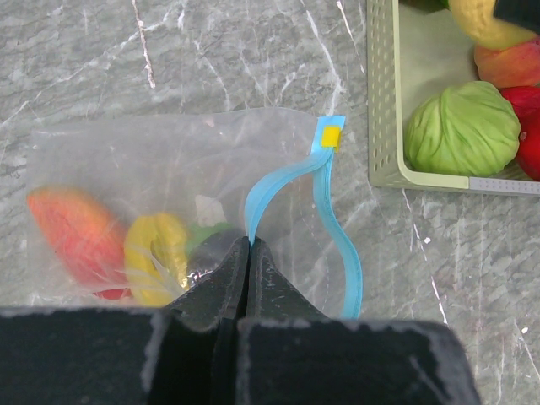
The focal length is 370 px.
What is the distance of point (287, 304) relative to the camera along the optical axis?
0.271 feet

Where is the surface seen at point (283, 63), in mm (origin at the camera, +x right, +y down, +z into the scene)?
(15, -150, 393)

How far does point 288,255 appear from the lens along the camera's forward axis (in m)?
0.360

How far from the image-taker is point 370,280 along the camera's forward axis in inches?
14.50

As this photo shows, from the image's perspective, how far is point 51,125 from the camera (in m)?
0.347

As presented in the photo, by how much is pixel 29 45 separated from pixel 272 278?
39.2cm

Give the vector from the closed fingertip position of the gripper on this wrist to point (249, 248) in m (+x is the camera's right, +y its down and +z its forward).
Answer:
(-0.001, -0.002, -0.020)

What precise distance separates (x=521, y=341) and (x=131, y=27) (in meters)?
0.526

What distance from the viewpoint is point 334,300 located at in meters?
0.360

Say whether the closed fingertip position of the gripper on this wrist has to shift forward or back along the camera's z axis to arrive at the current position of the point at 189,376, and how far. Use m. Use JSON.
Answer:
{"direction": "back", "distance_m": 0.102}

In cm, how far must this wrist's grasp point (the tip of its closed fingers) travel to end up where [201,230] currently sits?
14.5

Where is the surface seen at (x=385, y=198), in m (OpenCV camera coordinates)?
(0.122, -0.004, 0.385)

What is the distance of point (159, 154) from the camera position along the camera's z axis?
1.165ft

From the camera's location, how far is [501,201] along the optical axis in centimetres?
40.5

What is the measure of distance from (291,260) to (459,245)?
185 millimetres

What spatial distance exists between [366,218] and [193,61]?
0.799 feet

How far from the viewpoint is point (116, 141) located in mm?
351

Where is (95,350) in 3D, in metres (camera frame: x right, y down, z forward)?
(-0.015, 0.013, 0.032)

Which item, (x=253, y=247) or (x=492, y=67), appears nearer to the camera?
(x=253, y=247)

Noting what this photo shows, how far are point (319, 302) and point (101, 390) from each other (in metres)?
0.344

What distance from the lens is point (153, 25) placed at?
1.241ft

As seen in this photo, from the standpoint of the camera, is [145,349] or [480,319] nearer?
[145,349]

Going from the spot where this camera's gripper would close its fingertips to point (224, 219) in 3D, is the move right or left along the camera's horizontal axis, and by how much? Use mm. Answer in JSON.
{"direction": "left", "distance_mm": 35}

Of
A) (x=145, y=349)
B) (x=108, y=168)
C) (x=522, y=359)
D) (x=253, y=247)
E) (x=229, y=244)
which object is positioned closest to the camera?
(x=145, y=349)

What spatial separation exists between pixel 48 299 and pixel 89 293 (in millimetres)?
54

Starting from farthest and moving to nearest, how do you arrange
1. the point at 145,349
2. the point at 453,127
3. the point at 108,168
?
the point at 108,168
the point at 453,127
the point at 145,349

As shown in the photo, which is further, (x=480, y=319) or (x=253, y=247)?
(x=480, y=319)
